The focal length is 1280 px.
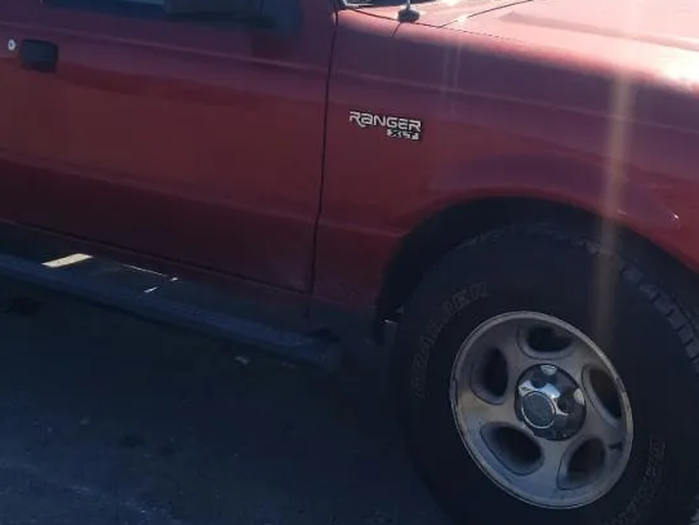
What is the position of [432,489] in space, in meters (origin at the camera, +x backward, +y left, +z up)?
(-3.63, -0.23, -0.63)

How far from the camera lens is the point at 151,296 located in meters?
4.22

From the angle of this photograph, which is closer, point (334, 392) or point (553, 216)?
point (553, 216)

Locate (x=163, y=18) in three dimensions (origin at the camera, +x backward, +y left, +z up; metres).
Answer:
(-4.01, 0.58, 0.77)

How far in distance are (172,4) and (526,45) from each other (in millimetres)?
980

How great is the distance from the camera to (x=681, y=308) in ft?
10.3

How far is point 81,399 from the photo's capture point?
465 centimetres

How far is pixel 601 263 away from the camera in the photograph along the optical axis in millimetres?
3181

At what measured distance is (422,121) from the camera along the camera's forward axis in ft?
11.3

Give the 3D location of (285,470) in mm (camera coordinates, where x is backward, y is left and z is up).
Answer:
(-4123, 202, -657)

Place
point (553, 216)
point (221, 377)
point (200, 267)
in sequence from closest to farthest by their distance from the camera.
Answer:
point (553, 216)
point (200, 267)
point (221, 377)

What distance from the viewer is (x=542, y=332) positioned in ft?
11.2

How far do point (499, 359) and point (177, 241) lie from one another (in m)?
1.19

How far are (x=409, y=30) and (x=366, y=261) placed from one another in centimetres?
67

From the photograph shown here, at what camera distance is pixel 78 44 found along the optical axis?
4.17m

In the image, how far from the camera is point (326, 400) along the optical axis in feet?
15.3

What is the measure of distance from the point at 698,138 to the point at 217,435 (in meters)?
2.04

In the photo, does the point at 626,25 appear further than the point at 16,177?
No

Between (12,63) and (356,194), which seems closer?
(356,194)

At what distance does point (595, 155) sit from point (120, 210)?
1.73 meters

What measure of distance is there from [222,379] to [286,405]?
0.33 m

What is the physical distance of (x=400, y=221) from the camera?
355 centimetres

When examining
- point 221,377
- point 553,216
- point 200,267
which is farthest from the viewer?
point 221,377
